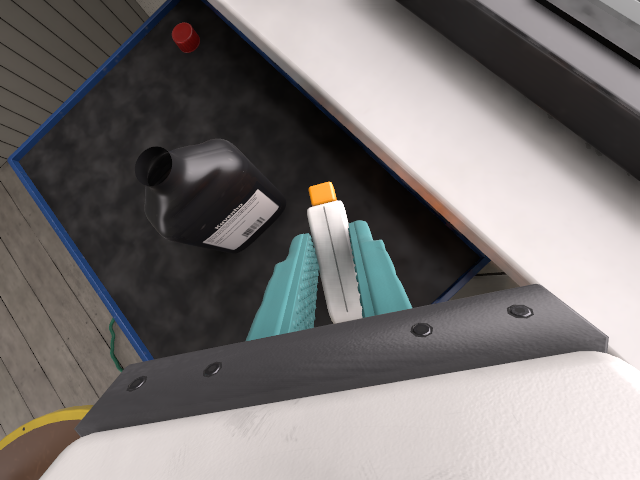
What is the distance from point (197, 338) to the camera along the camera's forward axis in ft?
1.423

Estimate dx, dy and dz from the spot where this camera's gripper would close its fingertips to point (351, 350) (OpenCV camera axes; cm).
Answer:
(-0.1, 2.1, -12.0)

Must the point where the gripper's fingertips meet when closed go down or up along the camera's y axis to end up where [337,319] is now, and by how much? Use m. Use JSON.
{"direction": "down", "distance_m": 0.046}

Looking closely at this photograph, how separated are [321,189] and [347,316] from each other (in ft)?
0.268

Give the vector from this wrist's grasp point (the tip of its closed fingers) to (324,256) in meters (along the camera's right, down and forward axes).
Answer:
(-0.005, 0.007, -0.003)

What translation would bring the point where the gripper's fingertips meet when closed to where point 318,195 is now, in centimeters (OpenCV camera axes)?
(-0.9, -3.2, 0.4)

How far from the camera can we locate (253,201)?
1.120ft

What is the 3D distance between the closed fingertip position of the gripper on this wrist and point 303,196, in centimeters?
26.3

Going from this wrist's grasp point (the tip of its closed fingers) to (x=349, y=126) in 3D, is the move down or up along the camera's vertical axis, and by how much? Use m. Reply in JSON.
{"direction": "up", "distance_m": 0.126}

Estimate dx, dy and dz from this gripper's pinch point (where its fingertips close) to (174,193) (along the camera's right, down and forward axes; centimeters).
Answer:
(-13.4, -4.3, 6.8)

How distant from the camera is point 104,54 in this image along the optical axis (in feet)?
5.702

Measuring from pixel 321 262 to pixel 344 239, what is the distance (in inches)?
0.79

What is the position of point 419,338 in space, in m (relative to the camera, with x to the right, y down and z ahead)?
(0.021, 0.021, 0.063)

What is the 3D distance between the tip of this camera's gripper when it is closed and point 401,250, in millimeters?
241

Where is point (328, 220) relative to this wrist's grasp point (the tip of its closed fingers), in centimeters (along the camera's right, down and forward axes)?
(-0.3, -1.5, -0.2)

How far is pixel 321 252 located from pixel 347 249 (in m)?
0.016

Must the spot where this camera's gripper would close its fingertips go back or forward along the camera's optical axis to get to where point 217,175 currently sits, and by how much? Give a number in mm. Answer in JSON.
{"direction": "forward", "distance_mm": 88}

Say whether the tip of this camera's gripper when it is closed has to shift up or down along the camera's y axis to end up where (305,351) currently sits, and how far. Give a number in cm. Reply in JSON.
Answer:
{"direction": "down", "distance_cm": 2.3}

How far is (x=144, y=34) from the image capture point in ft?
1.734

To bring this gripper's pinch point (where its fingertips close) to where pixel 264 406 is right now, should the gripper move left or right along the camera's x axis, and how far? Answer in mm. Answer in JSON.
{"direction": "left", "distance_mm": 19}
